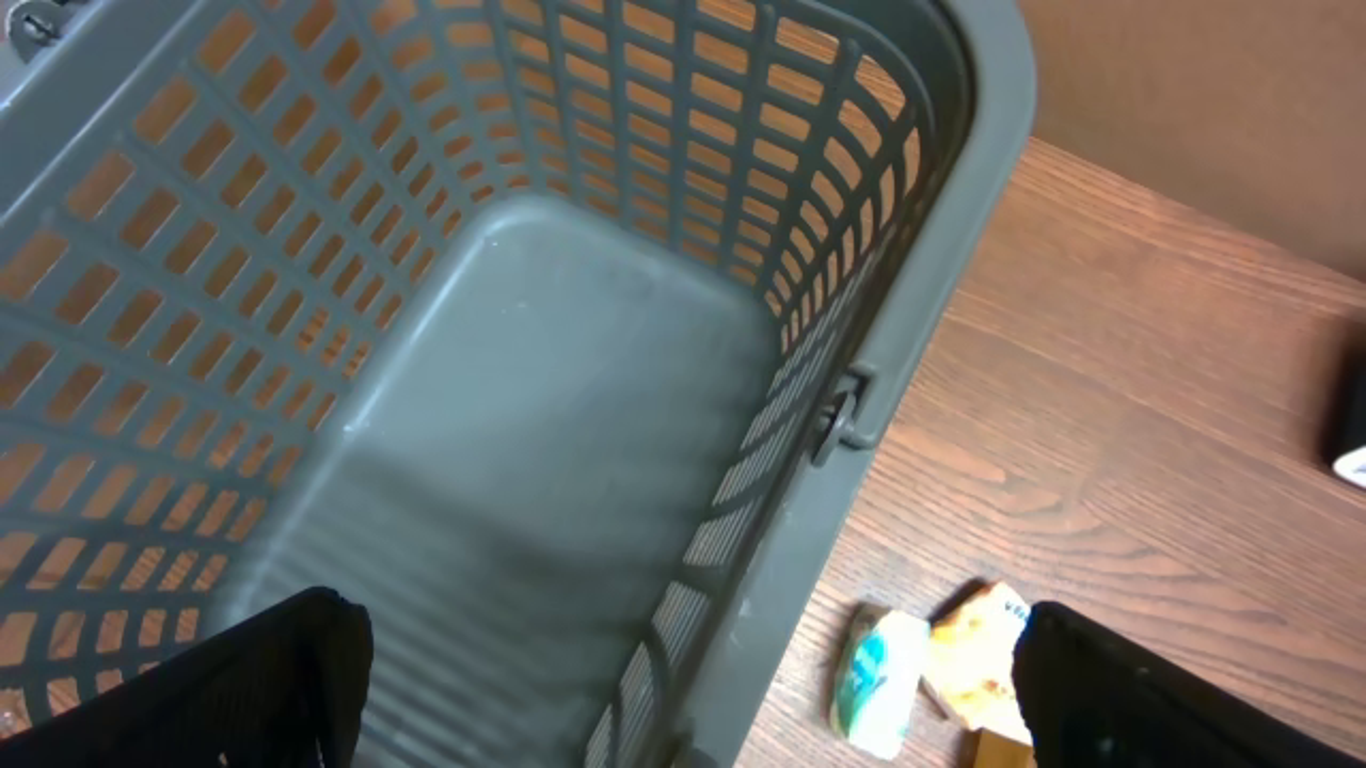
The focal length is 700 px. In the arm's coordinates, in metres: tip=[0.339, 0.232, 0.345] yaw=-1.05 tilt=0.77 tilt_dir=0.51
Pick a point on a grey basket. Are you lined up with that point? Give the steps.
Grey basket: at (481, 269)
Going straight down, the gripper lands at: (673, 613)
Offset right in the picture ≈ -0.138 m
Offset up in the picture ≈ 0.228 m
Picture right, in the arm's axes = (cos(yaw), sin(yaw)) = (cos(-1.05), sin(-1.05)) = (0.498, -0.867)
Picture up, in the arm's axes = (-sin(yaw), cos(yaw)) = (0.867, 0.498)
Move = offset right × picture right + offset up × picture up = -0.138 × (0.498, -0.867) + 0.228 × (0.867, 0.498) = (0.129, 0.233) m
New position = tip + move = (0.339, 0.232) + (0.129, 0.233) = (0.468, 0.465) m
Distance to move = √(0.129² + 0.233²) = 0.266 m
Lined up (within 0.02 m)? 0.266 ≥ 0.02, so no
